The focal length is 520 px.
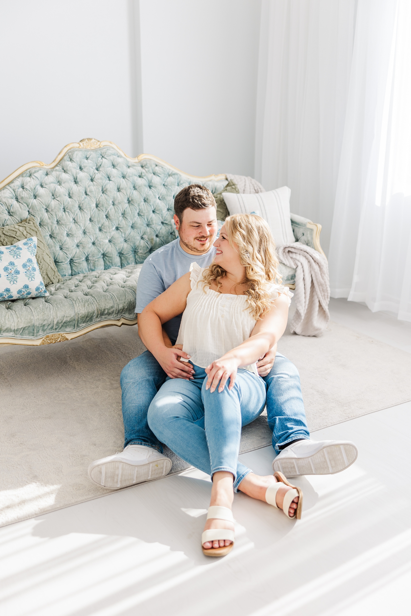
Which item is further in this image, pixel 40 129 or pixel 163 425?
pixel 40 129

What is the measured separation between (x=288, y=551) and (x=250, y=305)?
78 cm

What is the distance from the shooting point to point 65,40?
346 cm

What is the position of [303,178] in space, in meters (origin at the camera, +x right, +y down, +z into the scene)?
(0.73, -0.96, 3.84)

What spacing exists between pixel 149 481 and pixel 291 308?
1942 millimetres

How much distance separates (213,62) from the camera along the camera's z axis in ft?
13.3

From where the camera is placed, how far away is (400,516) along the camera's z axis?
1.53 meters

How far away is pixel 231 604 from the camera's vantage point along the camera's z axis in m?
1.24

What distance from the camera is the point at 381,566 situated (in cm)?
135

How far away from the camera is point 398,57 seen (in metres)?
2.99

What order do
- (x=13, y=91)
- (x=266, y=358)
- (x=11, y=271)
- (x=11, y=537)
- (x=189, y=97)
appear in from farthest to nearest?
(x=189, y=97), (x=13, y=91), (x=11, y=271), (x=266, y=358), (x=11, y=537)

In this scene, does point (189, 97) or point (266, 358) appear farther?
point (189, 97)

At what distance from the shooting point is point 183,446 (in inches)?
63.0

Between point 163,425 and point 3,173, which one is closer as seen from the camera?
point 163,425

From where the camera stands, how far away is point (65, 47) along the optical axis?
11.4ft

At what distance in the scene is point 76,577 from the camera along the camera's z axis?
1.32 meters

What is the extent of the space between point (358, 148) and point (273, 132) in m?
0.89

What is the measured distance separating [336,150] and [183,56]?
139cm

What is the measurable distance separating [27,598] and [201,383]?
2.71 feet

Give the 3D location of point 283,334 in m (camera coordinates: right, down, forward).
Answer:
(0.46, 0.16, 3.02)

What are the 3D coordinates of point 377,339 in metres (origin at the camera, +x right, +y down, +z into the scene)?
(0.98, 0.18, 2.95)

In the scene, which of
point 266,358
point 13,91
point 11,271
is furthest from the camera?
point 13,91

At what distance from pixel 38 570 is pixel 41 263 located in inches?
63.2
